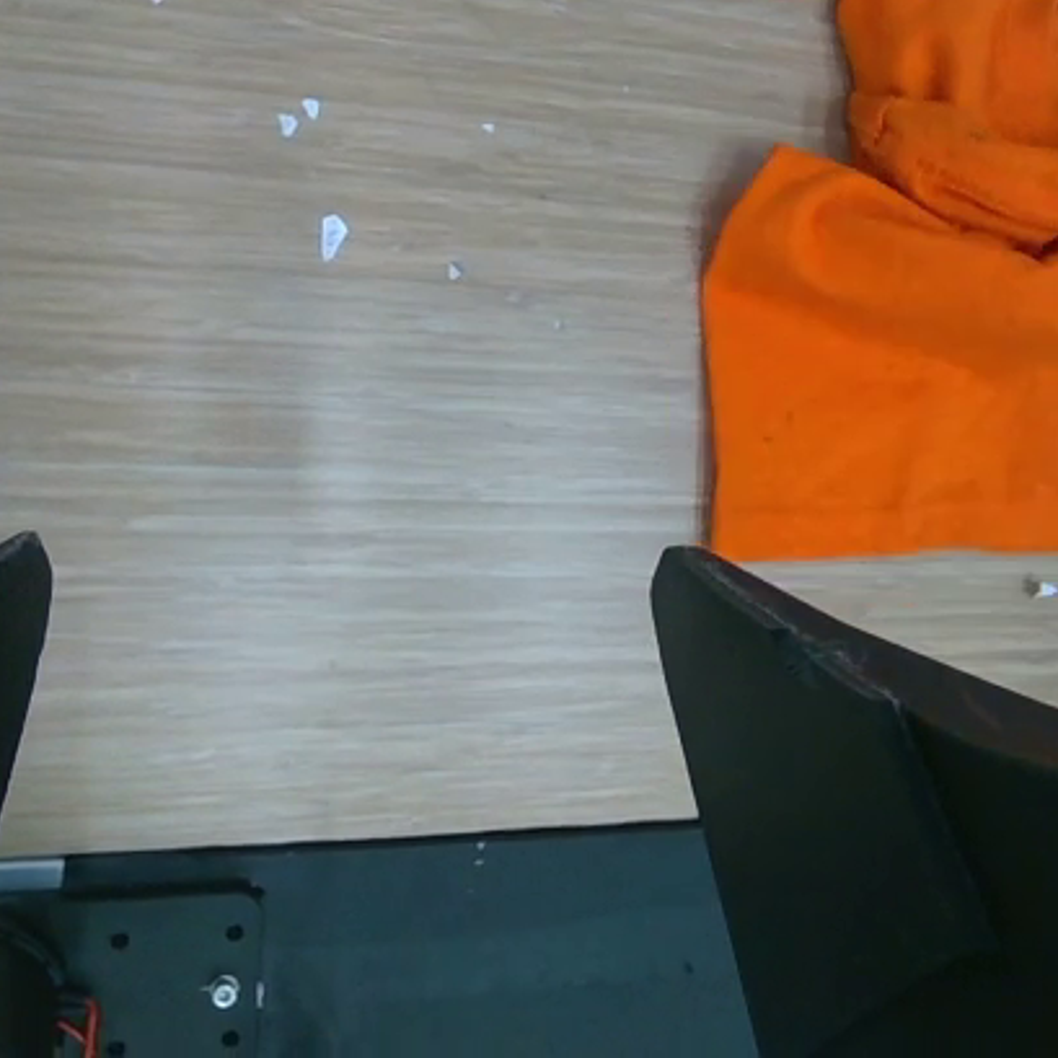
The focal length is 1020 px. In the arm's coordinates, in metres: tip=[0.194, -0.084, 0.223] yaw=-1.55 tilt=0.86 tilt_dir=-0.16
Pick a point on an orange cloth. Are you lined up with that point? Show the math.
Orange cloth: at (958, 327)
Going straight down, the gripper lands at: (235, 470)
Offset right in the image ≈ 0.288 m
Offset up in the image ≈ 0.056 m
Image right, in the arm's axes = (cos(yaw), sin(yaw)) = (cos(-1.55), sin(-1.55)) = (0.021, -1.000)
Image up, in the arm's axes = (-sin(yaw), cos(yaw)) = (1.000, 0.021)
Move = offset right × image right + offset up × image up = 0.288 × (0.021, -1.000) + 0.056 × (1.000, 0.021) = (0.062, -0.287) m
Goal = tip + move = (0.194, -0.084) + (0.062, -0.287) = (0.256, -0.371) m
Distance to move = √(0.062² + (-0.287)²) = 0.294 m
Lined up (within 0.02 m)? 0.294 ≥ 0.02, so no
